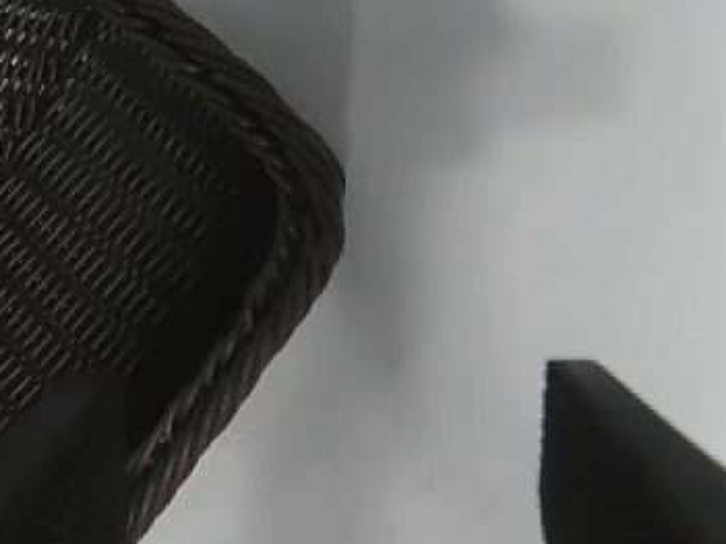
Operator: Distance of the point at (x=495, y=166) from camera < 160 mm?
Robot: nope
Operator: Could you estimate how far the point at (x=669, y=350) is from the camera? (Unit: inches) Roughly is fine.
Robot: 13 in
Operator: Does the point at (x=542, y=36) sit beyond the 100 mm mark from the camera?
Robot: yep
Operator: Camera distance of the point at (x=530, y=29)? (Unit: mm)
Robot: 347 mm
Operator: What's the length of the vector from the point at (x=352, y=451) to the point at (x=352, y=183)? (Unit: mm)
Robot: 93 mm
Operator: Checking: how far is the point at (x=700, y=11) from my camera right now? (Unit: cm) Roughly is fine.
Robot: 33 cm
